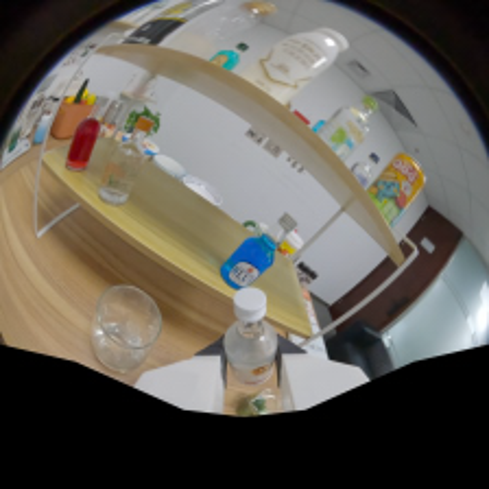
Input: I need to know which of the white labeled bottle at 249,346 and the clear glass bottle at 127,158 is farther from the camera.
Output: clear glass bottle
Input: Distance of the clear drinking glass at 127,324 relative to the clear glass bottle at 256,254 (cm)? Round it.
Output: 18
